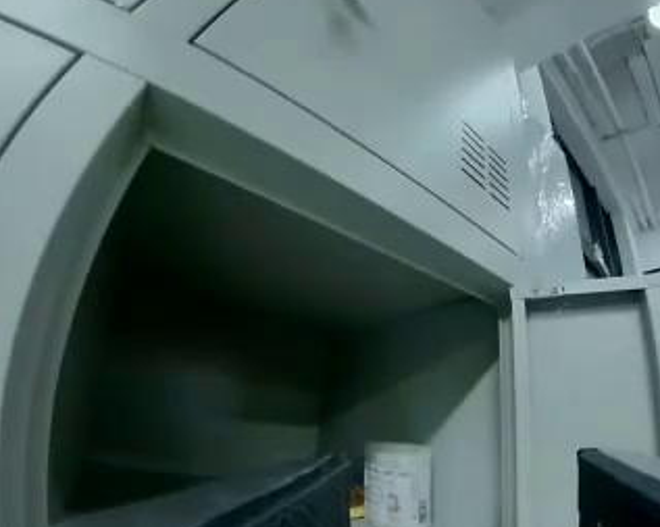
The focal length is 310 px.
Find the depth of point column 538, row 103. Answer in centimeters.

Approximately 202.9 cm

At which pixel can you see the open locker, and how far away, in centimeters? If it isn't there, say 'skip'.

column 515, row 400, 17.4 cm

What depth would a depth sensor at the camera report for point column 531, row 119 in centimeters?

Approximately 59.9 cm

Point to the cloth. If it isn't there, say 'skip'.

skip

